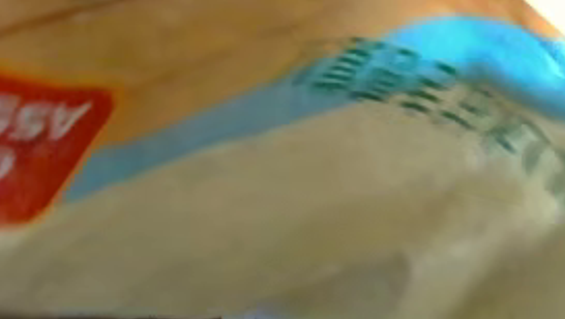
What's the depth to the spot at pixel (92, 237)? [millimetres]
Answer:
105 millimetres or so.
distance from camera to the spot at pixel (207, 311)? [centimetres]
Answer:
I'd say 10.5 centimetres.
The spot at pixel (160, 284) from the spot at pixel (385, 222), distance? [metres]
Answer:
Estimated: 0.037 metres.
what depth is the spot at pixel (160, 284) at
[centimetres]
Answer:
10.5 centimetres or so.
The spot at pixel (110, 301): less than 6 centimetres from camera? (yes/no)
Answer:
no
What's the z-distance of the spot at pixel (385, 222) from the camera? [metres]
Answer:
Estimated at 0.106 metres.
